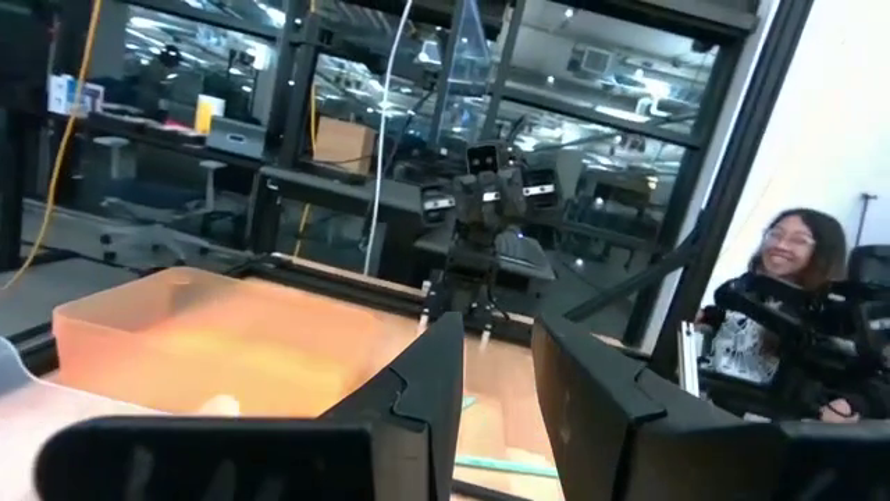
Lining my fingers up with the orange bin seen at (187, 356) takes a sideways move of 0.236 m to the left.
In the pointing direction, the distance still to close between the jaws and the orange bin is 0.234 m.
